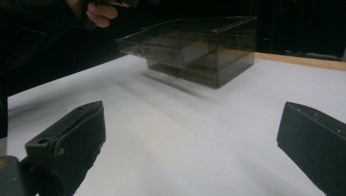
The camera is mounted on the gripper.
Measured from the camera, the box at pixel (220, 61) is 31.5 cm away.
The real width of the box at pixel (220, 61) is roughly 25.0 cm.
